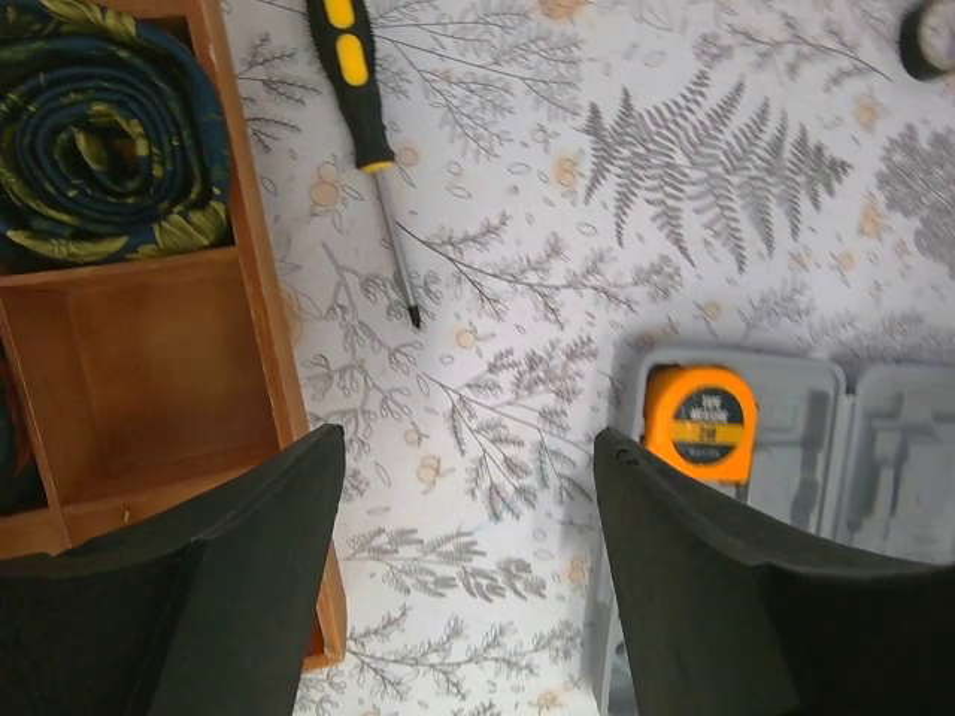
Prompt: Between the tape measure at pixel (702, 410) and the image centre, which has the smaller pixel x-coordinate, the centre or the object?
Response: the centre

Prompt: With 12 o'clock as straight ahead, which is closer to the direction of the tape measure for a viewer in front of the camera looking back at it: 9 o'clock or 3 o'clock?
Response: 9 o'clock

